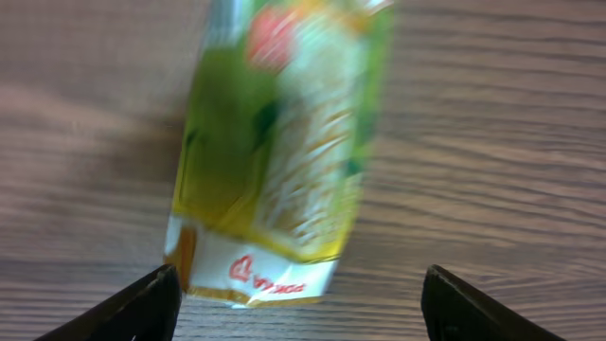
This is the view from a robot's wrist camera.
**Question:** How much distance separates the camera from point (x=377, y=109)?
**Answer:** 0.151 metres

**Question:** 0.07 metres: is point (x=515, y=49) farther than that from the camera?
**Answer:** yes

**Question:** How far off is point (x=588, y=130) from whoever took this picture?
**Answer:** 0.174 metres

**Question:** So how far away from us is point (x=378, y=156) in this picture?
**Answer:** 0.154 metres

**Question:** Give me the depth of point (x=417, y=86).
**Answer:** 0.153 metres

